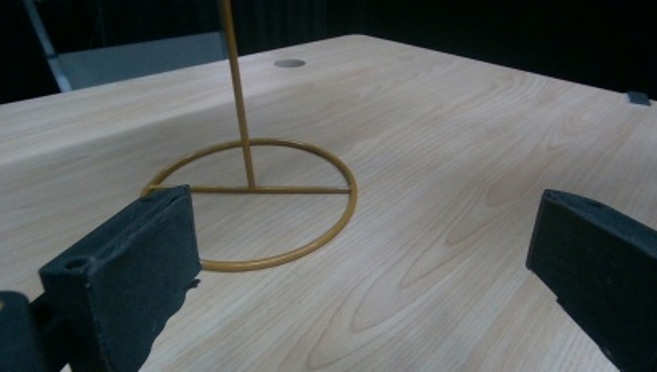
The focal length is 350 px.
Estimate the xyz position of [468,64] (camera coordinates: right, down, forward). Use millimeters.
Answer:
(228, -197, 565)

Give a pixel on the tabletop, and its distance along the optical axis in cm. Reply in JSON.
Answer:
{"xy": [438, 157], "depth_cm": 31.4}

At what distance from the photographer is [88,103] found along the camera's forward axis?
41.2cm

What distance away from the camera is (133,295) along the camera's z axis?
0.216ft

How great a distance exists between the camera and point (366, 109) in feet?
1.325

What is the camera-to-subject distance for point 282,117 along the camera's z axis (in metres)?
0.381

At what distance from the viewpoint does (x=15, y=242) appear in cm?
22.0

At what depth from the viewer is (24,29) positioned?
1287 mm

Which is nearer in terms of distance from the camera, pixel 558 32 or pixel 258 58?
pixel 258 58

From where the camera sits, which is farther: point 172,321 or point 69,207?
point 69,207

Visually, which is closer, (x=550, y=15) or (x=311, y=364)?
(x=311, y=364)

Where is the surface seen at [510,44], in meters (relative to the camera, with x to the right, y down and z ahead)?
(0.551, -0.430, 1.049)

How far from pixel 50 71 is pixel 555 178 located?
176.6cm

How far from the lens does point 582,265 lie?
7.5 cm

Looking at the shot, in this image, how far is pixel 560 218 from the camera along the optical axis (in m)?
0.081

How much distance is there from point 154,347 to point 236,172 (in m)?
0.154

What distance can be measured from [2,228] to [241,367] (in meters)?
0.199

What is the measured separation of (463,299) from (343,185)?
0.123 meters

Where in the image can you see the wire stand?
[250,190]
